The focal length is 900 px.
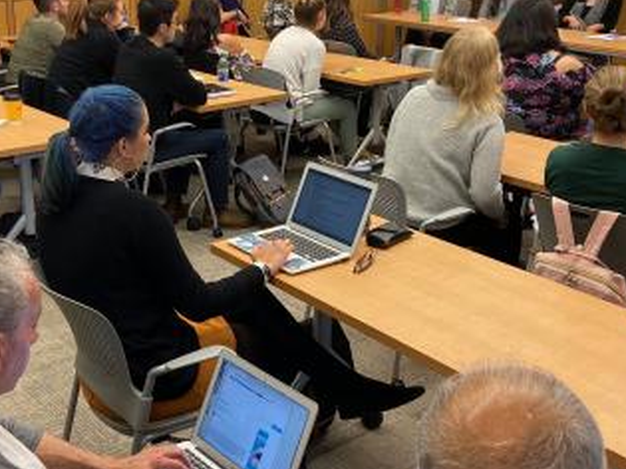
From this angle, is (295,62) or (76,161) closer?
(76,161)

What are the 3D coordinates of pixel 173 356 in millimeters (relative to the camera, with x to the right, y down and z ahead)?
(-374, 328, 2408)

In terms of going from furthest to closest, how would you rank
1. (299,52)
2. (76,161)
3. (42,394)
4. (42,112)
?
(299,52)
(42,112)
(42,394)
(76,161)

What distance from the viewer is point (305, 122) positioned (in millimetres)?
5771

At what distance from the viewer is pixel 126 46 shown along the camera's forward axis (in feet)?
15.8

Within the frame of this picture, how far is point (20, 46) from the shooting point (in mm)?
5850

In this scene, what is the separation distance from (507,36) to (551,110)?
0.41 m

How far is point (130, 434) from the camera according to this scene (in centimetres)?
242

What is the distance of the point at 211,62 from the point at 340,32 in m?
1.47

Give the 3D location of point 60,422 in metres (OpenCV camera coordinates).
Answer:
(-0.91, 0.68, 3.20)

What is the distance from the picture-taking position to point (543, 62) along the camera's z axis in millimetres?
4375

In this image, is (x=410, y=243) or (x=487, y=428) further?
(x=410, y=243)

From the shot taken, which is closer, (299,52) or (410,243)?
(410,243)

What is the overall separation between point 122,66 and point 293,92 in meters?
1.24

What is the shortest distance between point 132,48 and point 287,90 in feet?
3.63

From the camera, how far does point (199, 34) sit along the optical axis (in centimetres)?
577

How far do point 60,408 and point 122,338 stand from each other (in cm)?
109

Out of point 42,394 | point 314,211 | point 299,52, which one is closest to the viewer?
point 314,211

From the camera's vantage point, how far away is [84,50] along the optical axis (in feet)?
16.8

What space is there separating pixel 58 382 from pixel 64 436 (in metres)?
0.62

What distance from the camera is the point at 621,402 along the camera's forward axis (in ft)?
6.41

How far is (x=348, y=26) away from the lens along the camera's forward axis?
6923 millimetres

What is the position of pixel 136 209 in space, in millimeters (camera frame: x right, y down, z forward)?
(-450, -63, 2264)
